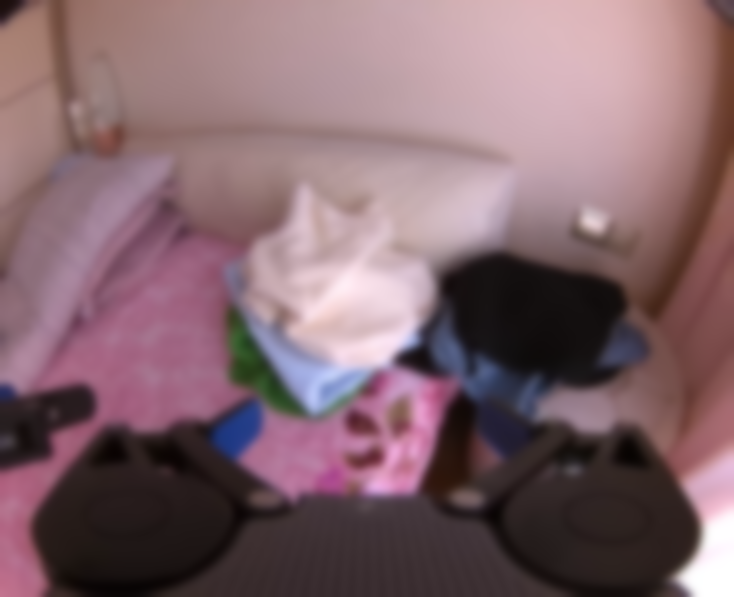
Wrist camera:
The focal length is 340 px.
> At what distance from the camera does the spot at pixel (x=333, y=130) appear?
74.5 centimeters
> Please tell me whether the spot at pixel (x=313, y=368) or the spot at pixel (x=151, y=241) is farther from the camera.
the spot at pixel (x=151, y=241)
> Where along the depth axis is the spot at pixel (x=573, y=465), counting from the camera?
7.8 centimeters
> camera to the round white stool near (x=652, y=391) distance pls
50.3 centimeters
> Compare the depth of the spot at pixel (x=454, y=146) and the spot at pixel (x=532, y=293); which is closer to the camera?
the spot at pixel (x=532, y=293)
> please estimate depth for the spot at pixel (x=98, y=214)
61.9 centimeters
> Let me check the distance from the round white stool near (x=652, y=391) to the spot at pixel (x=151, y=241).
125.2 centimeters
